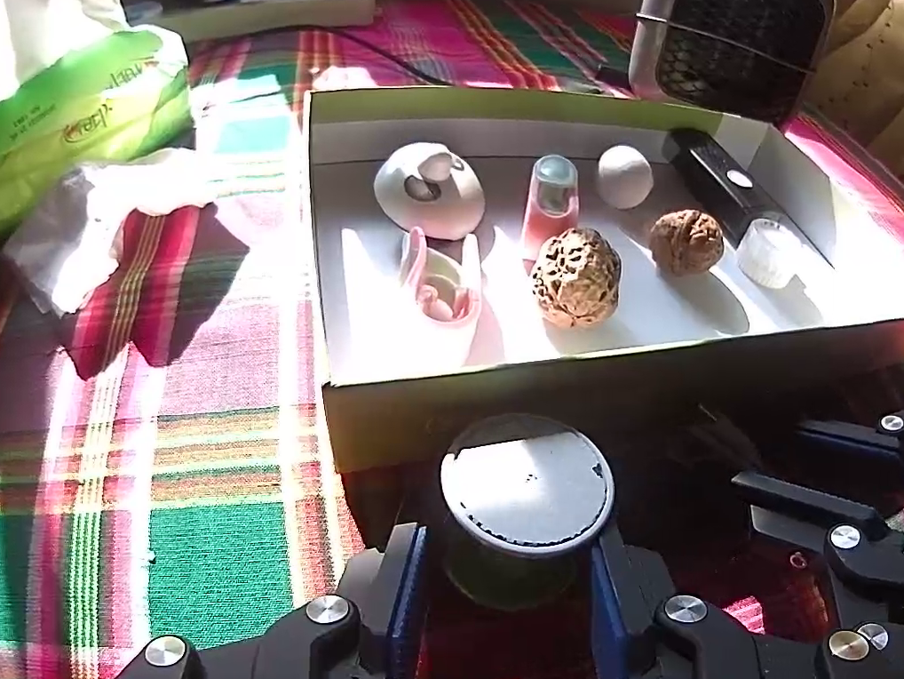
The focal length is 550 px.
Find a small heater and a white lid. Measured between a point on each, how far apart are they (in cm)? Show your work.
Small heater: pixel (733, 23), depth ≈ 25.9 cm
White lid: pixel (526, 484), depth ≈ 10.6 cm
Offset across the image ≈ 26.3 cm
Depth offset = 25.9 - 10.6 = 15.3 cm
Distance = √(offset across the image² + depth offset²) = √(26.3² + 15.3²) = 30.4 cm
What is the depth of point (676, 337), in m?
0.182
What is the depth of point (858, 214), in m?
0.216
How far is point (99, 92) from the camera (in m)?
0.171
